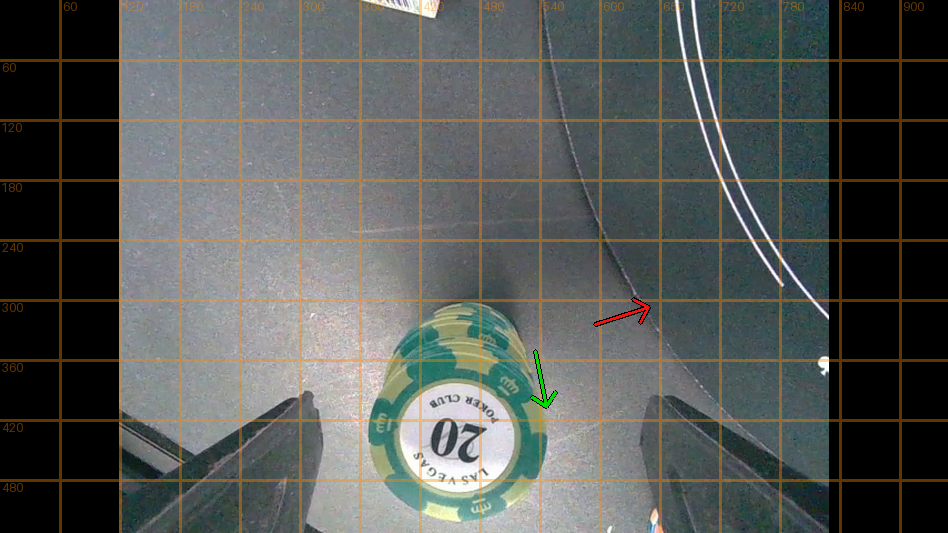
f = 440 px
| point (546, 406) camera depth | 17 centimeters |
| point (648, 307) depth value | 16 centimeters |
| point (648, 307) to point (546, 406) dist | 5 centimeters |
